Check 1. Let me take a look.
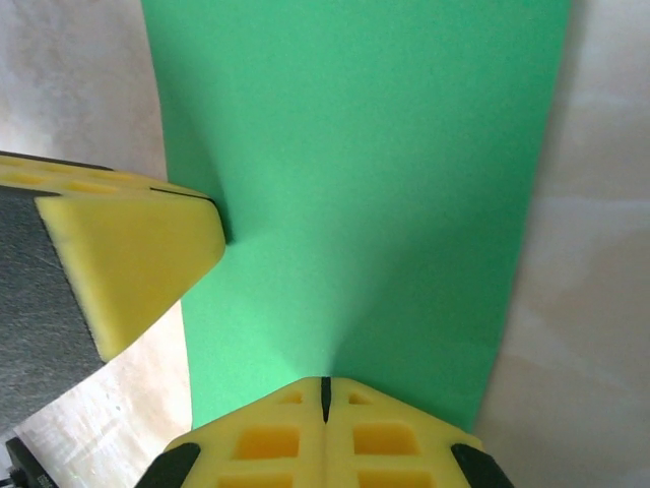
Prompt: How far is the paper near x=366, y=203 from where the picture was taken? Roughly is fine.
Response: The camera is 8 centimetres from the paper near x=366, y=203.

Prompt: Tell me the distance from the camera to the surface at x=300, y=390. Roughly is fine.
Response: Close to 8 centimetres.

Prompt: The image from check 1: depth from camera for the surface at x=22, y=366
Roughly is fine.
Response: The surface at x=22, y=366 sits about 8 centimetres away.

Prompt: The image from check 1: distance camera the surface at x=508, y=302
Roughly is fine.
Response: Somewhere near 7 centimetres.

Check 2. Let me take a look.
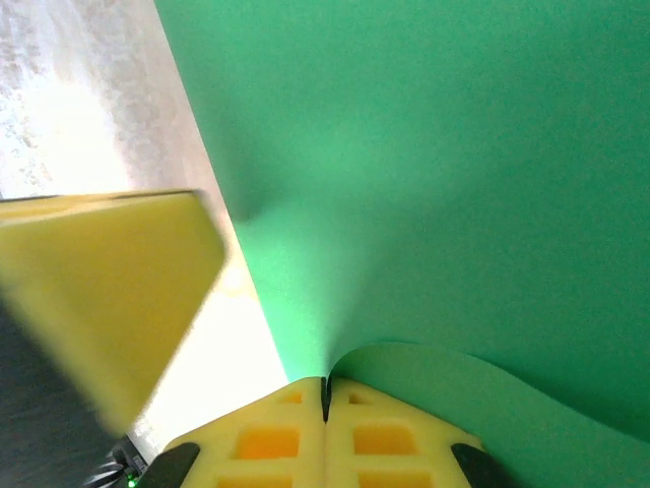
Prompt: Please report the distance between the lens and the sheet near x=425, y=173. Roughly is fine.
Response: That's 6 centimetres.

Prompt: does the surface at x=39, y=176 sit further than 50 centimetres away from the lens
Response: no

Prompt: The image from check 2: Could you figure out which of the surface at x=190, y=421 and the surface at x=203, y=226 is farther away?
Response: Probably the surface at x=190, y=421.

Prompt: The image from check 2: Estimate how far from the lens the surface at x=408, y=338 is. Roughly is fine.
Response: 7 centimetres from the camera.

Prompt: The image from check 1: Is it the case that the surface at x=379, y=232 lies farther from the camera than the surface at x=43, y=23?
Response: no

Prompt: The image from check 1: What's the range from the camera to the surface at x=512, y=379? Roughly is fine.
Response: 7 centimetres, roughly.

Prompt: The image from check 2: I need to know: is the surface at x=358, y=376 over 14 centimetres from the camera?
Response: no

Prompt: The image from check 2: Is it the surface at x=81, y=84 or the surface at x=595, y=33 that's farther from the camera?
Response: The surface at x=81, y=84, by depth.

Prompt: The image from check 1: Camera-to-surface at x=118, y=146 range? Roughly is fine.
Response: The surface at x=118, y=146 sits about 13 centimetres away.

